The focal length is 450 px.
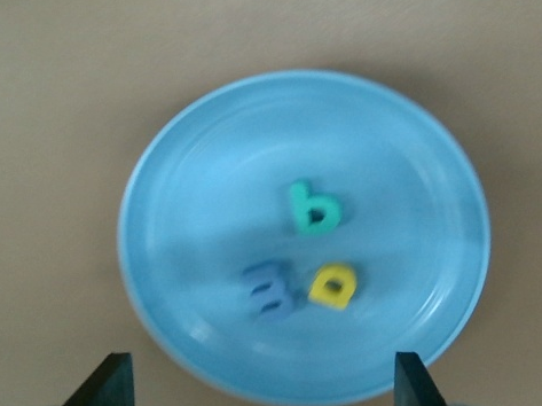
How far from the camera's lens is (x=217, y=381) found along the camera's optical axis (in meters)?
0.268

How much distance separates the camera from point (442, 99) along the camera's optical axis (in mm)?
226

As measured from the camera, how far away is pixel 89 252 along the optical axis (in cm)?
27.4

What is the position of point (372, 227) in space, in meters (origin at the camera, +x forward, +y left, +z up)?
(0.247, -0.057, -0.014)

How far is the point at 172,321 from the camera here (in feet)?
0.865

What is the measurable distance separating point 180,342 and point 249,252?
0.068 metres

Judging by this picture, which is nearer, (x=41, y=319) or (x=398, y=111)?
(x=398, y=111)

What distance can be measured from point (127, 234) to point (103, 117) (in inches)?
2.56

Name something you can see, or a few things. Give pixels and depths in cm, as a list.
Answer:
- blue plate (210, 145): 23.6 cm

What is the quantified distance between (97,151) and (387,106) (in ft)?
0.523

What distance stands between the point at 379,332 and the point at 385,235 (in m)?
0.062

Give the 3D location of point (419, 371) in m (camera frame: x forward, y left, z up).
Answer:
(0.132, -0.045, -0.051)

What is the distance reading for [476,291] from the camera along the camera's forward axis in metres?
0.234

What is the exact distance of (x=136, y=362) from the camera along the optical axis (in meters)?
0.298

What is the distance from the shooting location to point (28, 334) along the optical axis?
0.977 feet

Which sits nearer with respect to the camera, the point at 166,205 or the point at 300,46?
the point at 300,46

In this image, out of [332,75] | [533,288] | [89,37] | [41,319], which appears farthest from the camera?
[41,319]

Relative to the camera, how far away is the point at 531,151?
0.231m
